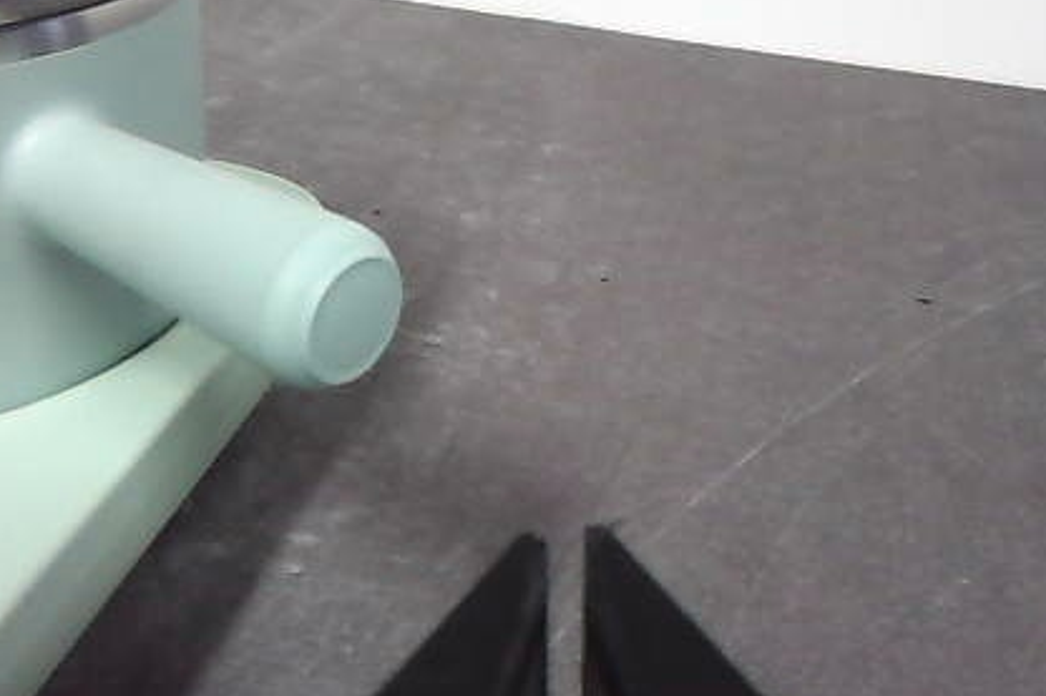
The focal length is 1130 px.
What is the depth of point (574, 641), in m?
0.286
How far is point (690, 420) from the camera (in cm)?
37.0
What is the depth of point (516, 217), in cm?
48.6
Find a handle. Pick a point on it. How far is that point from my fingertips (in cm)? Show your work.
Where the fingertips would meet: pixel (569, 569), depth ≈ 12.3 cm
Handle: pixel (292, 282), depth ≈ 19.3 cm
Forward = object depth − fingertip depth = 19.3 − 12.3 = 7.0 cm
Right of the fingertips ≈ -4.7 cm
Down from the fingertips ≈ -3.2 cm
Distance = √(forward² + right² + down²) = √(7.0² + (-4.7)² + (-3.2)²) = 9.0 cm
